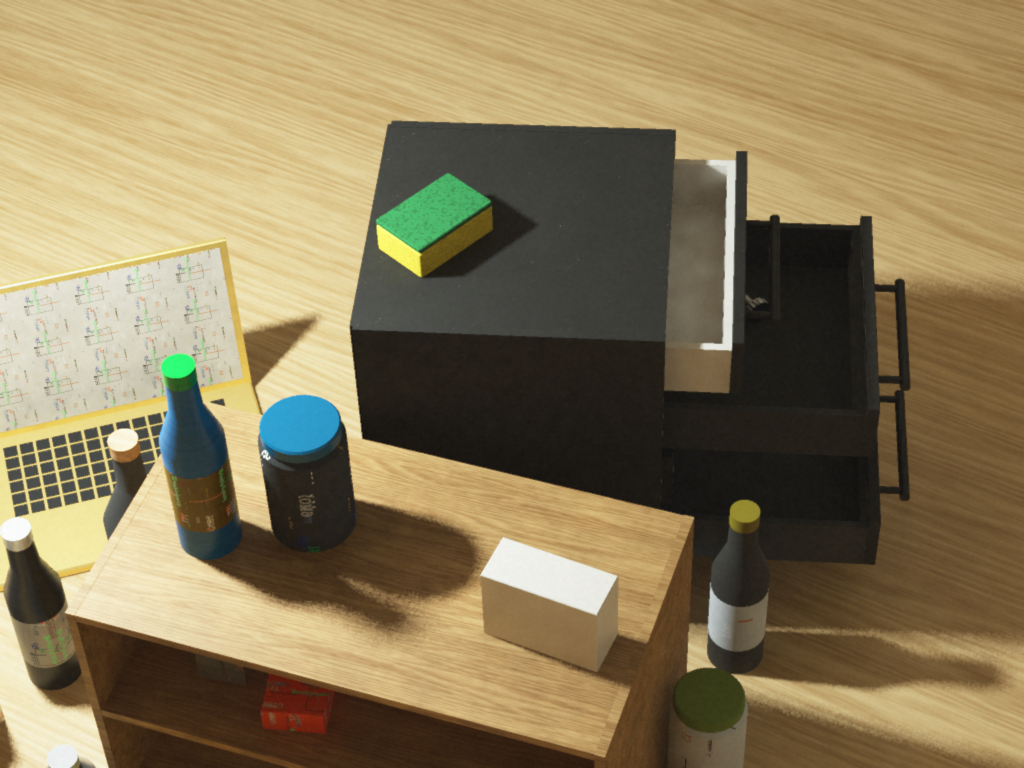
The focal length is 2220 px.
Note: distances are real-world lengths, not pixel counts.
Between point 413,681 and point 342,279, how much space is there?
91.6 centimetres

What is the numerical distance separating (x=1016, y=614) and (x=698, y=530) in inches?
14.73

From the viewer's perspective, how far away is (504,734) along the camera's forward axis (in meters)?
1.954

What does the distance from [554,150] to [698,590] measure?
1.691 ft

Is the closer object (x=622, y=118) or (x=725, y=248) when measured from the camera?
(x=725, y=248)

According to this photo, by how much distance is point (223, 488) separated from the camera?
2.038 metres

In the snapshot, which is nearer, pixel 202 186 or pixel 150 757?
pixel 150 757

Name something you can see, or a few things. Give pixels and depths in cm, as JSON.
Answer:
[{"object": "bottle", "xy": [38, 610], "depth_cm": 227.5}, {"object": "laptop", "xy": [104, 382], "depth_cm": 260.7}]

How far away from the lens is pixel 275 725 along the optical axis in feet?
6.990

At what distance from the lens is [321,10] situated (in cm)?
319.7

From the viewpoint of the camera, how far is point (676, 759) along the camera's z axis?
7.248ft

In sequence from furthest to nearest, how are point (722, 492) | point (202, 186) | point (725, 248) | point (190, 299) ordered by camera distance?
point (202, 186) > point (190, 299) > point (722, 492) > point (725, 248)

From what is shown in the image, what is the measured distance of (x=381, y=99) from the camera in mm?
3052

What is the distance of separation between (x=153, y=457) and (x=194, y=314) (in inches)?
6.82

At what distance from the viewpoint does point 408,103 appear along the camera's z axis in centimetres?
304.4

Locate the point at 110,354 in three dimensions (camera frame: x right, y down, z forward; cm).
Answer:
(-46.8, -3.4, 258.7)

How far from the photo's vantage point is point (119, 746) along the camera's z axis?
2.225 metres

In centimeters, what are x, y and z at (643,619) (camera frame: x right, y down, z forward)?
(12.0, 21.5, 202.9)
